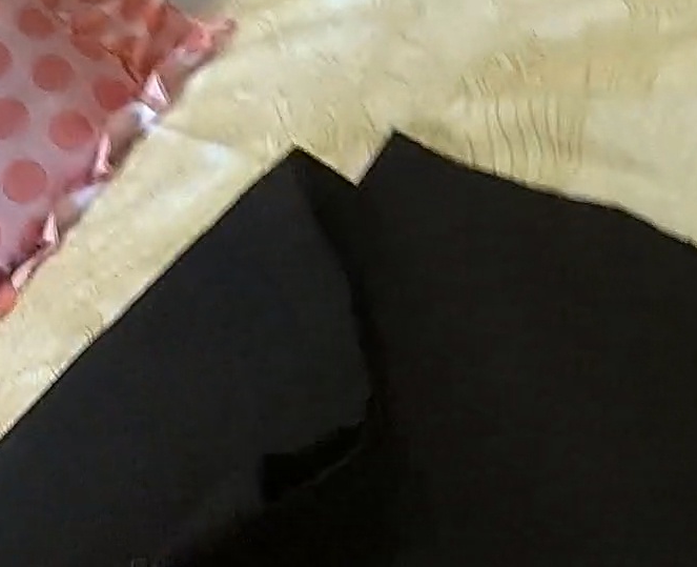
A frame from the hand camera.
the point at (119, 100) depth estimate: 40.0 centimetres
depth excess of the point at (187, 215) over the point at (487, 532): 15.6 centimetres
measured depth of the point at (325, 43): 30.4 centimetres
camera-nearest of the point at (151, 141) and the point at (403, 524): the point at (403, 524)
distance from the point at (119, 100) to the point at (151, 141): 6.2 centimetres
